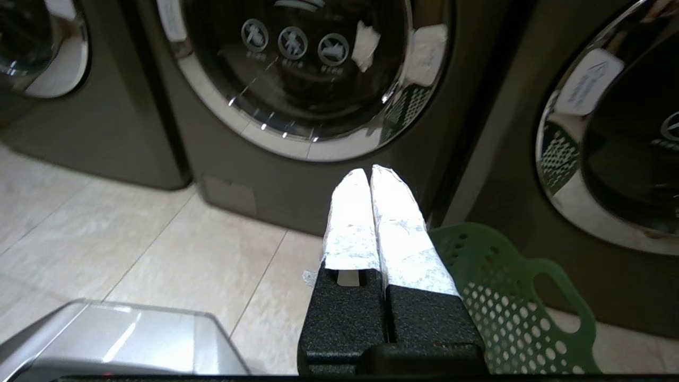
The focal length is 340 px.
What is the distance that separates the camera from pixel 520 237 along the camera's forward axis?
763 mm

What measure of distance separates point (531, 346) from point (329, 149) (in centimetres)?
54.4

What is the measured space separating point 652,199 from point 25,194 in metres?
1.59

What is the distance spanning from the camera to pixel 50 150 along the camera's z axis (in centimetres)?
107.8

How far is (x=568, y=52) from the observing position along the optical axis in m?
0.50

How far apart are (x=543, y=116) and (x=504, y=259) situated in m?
0.28

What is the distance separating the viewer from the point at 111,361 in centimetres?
51.9

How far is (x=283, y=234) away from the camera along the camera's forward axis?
3.307ft

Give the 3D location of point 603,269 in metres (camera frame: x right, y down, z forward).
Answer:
(0.577, 0.174, 0.750)

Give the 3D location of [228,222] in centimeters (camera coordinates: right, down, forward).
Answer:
(-33.8, 9.6, 102.7)

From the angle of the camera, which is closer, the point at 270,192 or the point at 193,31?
the point at 193,31

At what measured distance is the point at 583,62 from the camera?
0.50 m

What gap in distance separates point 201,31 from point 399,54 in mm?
375

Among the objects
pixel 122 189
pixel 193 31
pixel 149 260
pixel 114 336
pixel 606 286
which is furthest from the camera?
pixel 122 189

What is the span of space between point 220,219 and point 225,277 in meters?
0.20

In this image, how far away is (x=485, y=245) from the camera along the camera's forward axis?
69.1cm

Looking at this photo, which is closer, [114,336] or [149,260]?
[114,336]

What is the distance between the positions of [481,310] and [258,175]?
616mm

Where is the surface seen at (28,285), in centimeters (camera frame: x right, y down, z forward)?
(-78.3, 23.9, 85.3)

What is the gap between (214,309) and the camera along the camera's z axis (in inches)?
33.14

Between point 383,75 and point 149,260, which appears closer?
point 383,75

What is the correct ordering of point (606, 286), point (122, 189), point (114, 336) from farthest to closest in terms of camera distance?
1. point (122, 189)
2. point (606, 286)
3. point (114, 336)

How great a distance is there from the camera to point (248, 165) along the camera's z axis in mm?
873
